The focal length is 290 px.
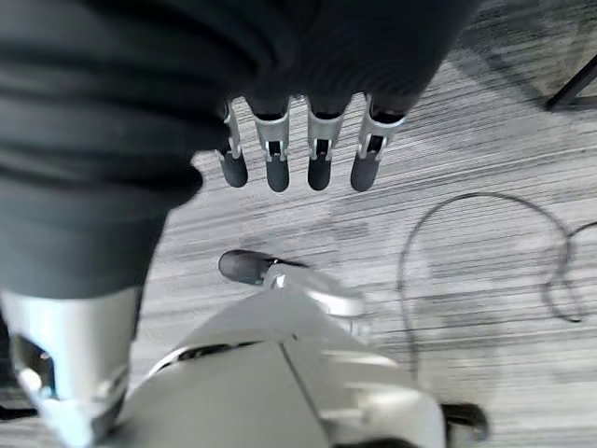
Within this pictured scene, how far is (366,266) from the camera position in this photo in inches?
21.86

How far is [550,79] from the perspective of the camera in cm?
49.8

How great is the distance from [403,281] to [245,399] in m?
0.486

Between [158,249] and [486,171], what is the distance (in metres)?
0.662

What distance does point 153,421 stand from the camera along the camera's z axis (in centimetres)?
11.3

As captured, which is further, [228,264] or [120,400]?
[228,264]

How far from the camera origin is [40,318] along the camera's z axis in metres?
0.069

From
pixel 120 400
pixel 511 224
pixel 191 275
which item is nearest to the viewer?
pixel 120 400

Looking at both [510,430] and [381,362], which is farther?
[510,430]

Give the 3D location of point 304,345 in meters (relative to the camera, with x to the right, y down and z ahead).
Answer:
(0.010, 0.053, 0.145)

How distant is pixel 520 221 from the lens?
1.654 feet

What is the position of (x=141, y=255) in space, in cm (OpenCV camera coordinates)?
(-3.3, 0.4, 6.7)

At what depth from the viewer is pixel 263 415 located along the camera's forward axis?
0.359 ft

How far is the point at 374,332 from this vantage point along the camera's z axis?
0.553m

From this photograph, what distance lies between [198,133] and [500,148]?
61.5cm

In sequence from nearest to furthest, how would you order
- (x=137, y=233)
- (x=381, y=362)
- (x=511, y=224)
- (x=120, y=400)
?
(x=137, y=233), (x=120, y=400), (x=381, y=362), (x=511, y=224)

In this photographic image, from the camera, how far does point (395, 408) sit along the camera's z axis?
12.2 centimetres

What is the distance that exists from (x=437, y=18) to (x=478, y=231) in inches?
21.77

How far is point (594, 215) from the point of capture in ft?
1.571

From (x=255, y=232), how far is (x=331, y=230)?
155 millimetres

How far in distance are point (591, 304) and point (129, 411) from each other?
2.226 ft

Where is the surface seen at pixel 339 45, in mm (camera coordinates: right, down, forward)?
(12, -41, 63)

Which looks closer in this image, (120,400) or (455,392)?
(120,400)
